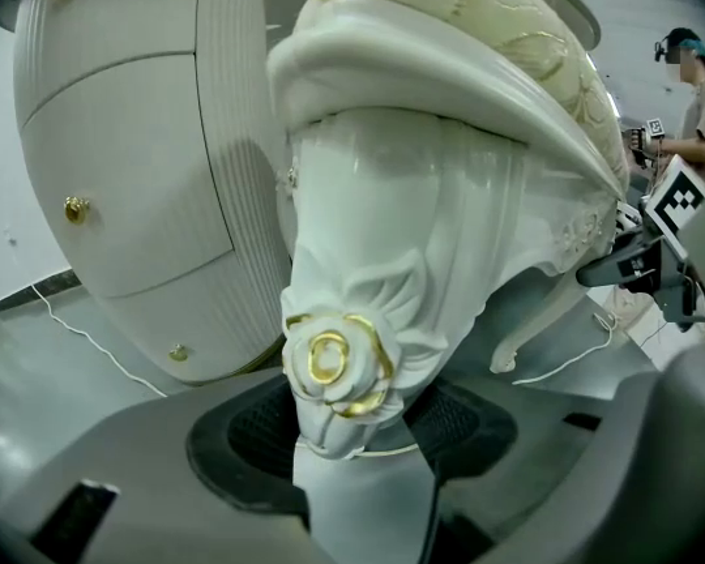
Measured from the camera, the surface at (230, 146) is 168 millimeters away.
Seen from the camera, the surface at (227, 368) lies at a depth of 315 millimeters.
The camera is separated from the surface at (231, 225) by 214 millimeters.
